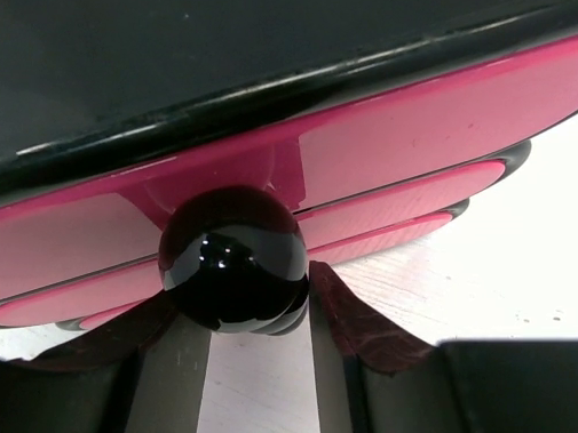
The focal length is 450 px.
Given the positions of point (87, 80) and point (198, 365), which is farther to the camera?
point (198, 365)

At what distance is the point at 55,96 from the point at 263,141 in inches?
1.34

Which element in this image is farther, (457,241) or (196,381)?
(457,241)

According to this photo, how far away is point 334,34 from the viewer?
71 mm

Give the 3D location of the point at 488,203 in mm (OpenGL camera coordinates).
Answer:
(110, 7, -250)

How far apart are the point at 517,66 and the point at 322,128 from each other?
35 mm

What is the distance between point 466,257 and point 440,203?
90 millimetres

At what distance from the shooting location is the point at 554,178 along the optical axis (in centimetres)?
25.2

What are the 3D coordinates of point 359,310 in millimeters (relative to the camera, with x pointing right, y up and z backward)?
(16, -21, -100)

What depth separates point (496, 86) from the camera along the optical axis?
0.270 feet

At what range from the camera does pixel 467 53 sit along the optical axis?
7.2cm

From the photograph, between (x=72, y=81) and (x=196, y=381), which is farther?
(x=196, y=381)

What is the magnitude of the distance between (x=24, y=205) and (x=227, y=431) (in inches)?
7.35

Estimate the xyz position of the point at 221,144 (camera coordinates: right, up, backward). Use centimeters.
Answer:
(-1.1, 1.2, -7.4)

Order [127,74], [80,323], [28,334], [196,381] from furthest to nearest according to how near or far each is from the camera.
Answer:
1. [28,334]
2. [80,323]
3. [196,381]
4. [127,74]

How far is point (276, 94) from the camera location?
0.070 m

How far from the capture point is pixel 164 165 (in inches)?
2.94

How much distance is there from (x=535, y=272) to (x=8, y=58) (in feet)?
0.817

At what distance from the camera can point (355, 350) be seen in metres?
0.076

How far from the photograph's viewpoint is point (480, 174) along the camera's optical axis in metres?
0.144

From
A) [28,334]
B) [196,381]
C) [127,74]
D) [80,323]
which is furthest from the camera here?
[28,334]

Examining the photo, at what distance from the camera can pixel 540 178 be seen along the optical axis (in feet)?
0.827

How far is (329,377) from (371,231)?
99 mm
